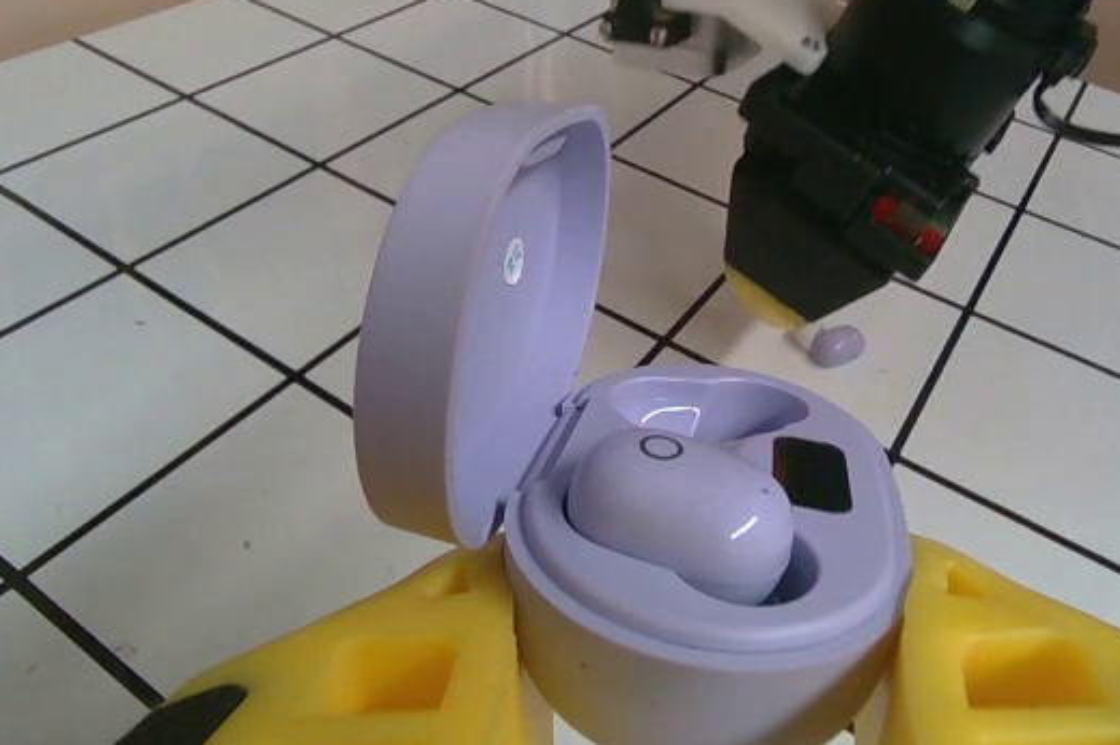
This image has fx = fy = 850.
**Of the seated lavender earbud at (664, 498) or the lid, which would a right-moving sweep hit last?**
The seated lavender earbud

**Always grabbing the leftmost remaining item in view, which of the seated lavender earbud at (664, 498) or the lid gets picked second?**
The seated lavender earbud

